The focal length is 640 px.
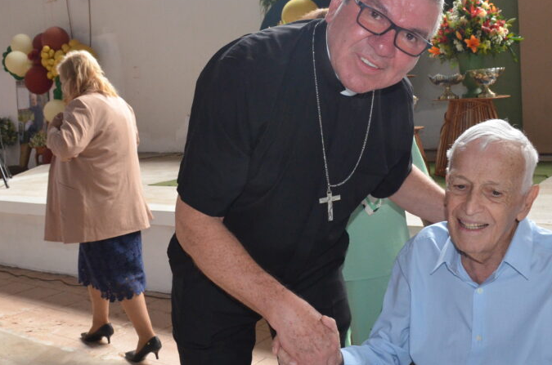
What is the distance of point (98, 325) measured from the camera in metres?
3.53

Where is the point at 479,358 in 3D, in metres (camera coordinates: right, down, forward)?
(0.41, 0.36, 1.30)

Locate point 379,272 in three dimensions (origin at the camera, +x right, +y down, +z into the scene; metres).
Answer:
(0.32, 0.27, 1.97)

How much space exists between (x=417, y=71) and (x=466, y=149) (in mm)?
5488

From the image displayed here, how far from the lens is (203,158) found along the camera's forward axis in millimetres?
1302

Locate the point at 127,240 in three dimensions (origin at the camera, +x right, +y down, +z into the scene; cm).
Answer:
(-76, 30, 330)

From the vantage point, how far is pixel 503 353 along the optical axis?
1308 mm

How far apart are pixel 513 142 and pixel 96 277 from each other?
2434 mm

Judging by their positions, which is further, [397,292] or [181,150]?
[181,150]

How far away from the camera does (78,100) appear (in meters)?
3.07

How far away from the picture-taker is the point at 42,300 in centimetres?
445

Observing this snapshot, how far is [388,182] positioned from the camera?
1675mm

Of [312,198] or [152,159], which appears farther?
[152,159]

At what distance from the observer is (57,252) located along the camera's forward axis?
508cm

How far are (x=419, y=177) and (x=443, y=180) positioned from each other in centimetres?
296

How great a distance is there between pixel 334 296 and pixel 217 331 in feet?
1.05

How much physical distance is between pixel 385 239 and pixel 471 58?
2.61 meters

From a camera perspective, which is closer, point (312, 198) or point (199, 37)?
point (312, 198)

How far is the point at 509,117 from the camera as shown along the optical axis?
20.0ft

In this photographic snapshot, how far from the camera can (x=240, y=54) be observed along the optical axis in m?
1.35

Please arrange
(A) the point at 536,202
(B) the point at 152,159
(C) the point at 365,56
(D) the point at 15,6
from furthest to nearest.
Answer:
(D) the point at 15,6 > (B) the point at 152,159 > (A) the point at 536,202 > (C) the point at 365,56

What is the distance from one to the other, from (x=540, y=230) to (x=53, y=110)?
8.18 meters

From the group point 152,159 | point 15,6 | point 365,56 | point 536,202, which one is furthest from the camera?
point 15,6
